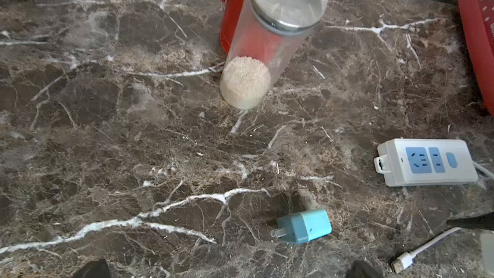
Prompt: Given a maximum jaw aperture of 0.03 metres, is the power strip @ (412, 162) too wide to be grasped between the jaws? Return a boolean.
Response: True

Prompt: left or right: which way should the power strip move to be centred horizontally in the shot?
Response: Left

